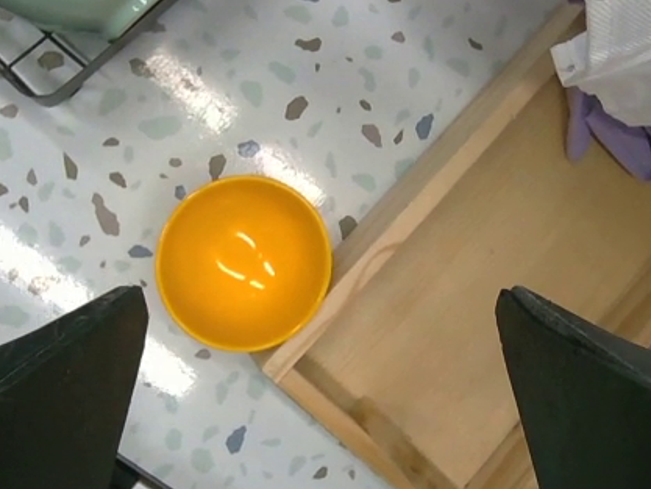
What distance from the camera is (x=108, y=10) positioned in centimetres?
31.7

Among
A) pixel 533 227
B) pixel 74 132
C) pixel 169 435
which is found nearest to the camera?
pixel 74 132

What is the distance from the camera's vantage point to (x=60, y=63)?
1.292 ft

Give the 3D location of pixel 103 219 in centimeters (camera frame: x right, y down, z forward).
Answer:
(-14.9, -1.7, 41.2)

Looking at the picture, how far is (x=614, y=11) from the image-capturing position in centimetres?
14.3

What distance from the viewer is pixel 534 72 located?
17.20 inches

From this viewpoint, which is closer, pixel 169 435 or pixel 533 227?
pixel 169 435

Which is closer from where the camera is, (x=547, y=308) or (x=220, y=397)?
(x=547, y=308)

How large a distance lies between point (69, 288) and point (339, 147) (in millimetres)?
213

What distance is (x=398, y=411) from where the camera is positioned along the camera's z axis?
19.23 inches

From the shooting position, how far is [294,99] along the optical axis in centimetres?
44.1

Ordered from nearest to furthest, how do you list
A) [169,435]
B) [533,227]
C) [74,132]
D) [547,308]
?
[547,308] < [74,132] < [169,435] < [533,227]

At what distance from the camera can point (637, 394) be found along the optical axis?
8.3cm

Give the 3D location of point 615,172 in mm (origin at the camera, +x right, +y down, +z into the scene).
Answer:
(249, -62, 522)

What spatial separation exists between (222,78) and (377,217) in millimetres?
147

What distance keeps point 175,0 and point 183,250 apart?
16.0cm

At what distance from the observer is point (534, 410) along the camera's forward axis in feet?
0.41

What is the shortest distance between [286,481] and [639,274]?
34.8 cm

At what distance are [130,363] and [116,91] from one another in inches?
12.24

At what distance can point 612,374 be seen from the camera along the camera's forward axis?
91mm

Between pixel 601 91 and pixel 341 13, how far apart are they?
22.1cm

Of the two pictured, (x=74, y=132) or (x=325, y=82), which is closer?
(x=74, y=132)

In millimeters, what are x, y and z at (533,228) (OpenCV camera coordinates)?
(171, -13, 505)
